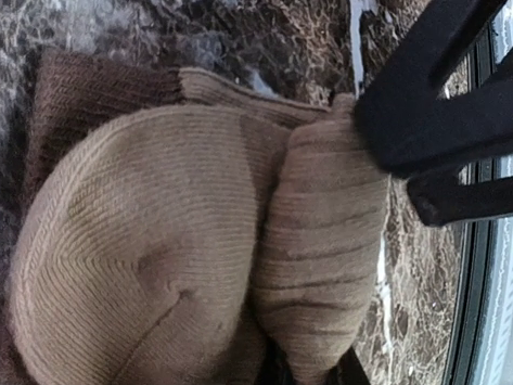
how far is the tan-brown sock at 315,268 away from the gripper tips 3.3cm, roughly.
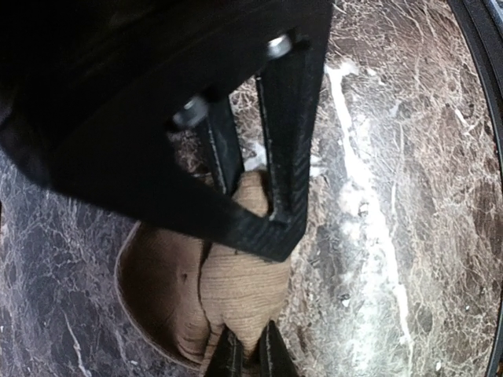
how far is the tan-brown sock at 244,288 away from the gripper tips 2.4cm, roughly.
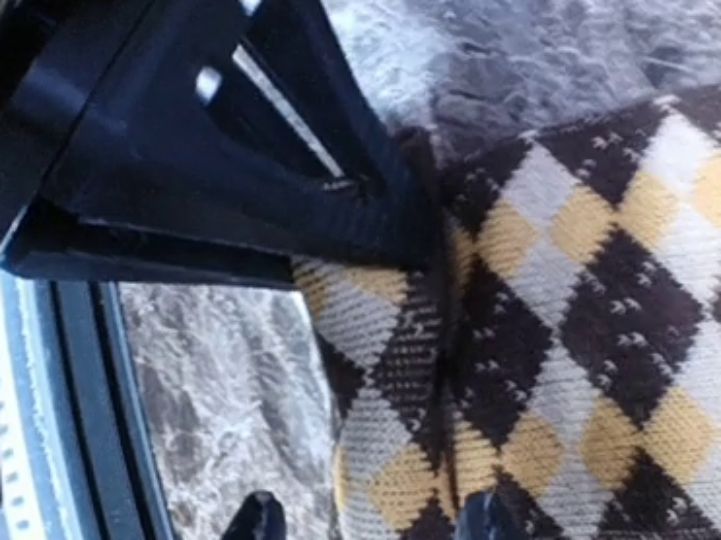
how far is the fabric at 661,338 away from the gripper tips 6.4cm, roughly.
